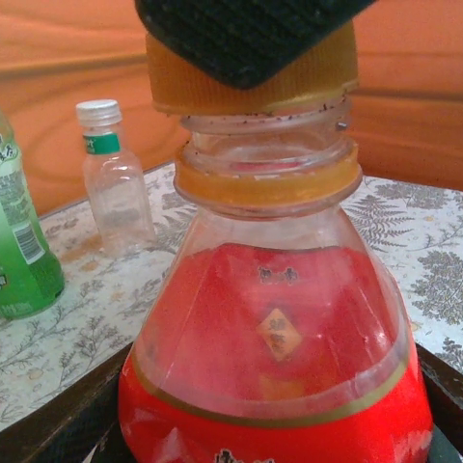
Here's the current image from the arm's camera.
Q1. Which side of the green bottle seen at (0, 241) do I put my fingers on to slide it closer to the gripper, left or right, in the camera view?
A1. Left

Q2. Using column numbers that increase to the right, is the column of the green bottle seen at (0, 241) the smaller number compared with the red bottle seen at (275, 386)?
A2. Yes

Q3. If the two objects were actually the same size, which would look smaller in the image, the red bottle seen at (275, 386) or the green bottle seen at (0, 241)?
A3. The green bottle

